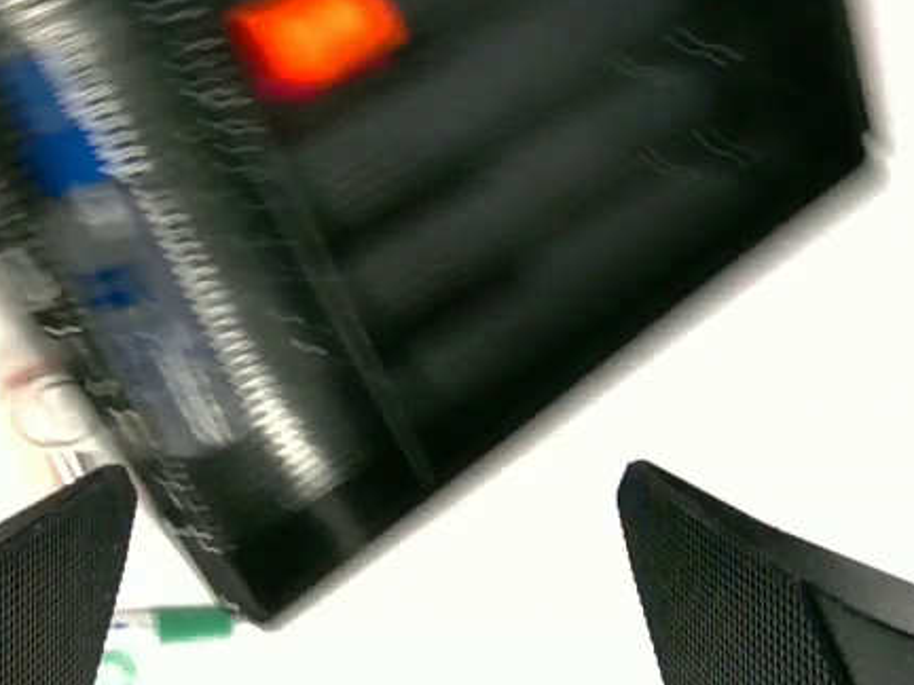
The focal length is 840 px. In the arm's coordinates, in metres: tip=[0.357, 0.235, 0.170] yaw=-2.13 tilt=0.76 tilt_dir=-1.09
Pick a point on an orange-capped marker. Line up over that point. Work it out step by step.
Orange-capped marker: at (320, 26)
Spot straight below the gripper: (191, 321)
Gap right in the image: about 0.042 m
Gap up in the image: about 0.093 m
Image right, in the arm's axes = (cos(yaw), sin(yaw)) = (cos(-2.13), sin(-2.13)) = (-0.531, -0.848)
Image up, in the arm's axes = (-sin(yaw), cos(yaw)) = (0.848, -0.531)
Move = gap right * image right + gap up * image up = 0.042 * (-0.531, -0.848) + 0.093 * (0.848, -0.531) = (0.057, -0.085) m
Goal = tip + move = (0.357, 0.235) + (0.057, -0.085) = (0.414, 0.150) m
Distance to move = sqrt(0.057^2 + (-0.085)^2) = 0.102 m
Lined up already (within 0.02 m)? 0.102 >= 0.02, so no
